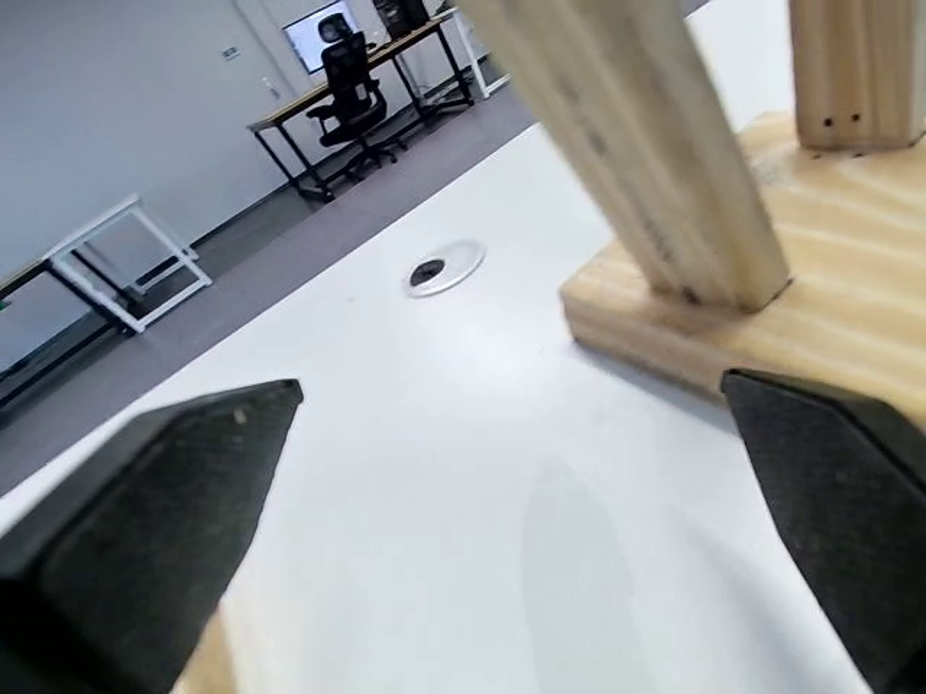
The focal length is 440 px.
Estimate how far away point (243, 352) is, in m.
0.334
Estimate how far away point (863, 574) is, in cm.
6.0
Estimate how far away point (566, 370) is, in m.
0.191
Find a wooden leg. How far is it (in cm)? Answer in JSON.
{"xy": [609, 71], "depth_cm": 9.2}
